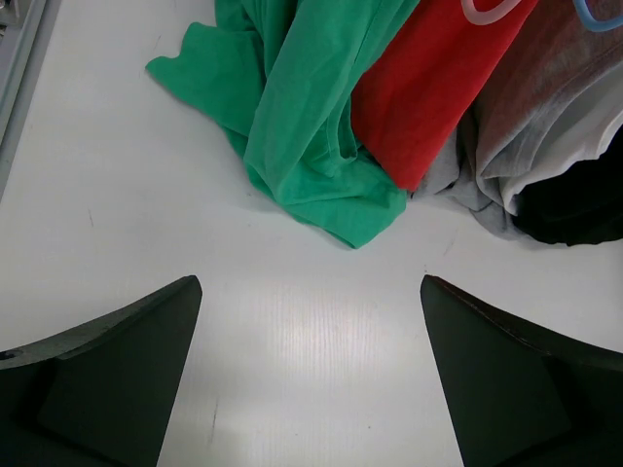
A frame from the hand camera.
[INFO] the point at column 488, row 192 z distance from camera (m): 0.42
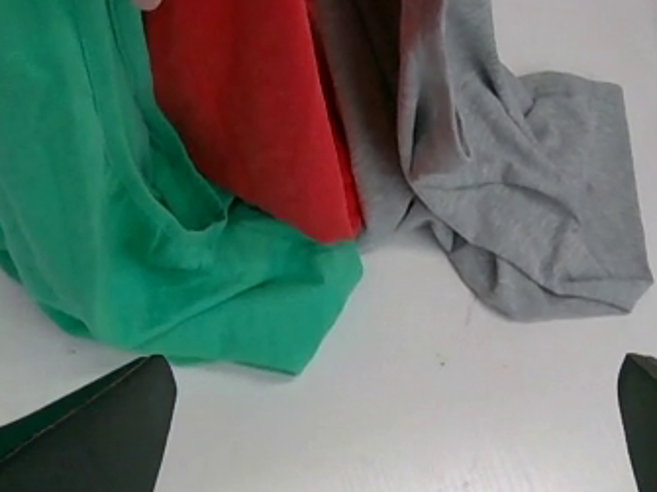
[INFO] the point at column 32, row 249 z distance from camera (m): 0.35
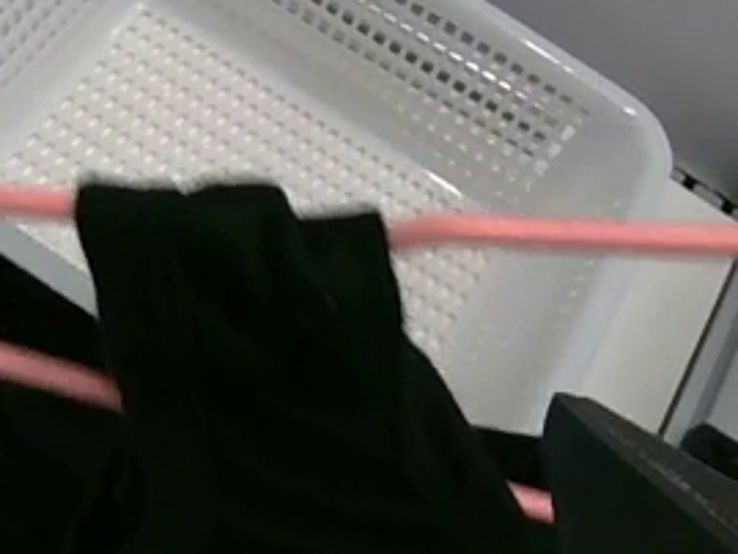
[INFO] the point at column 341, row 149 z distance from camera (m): 0.64
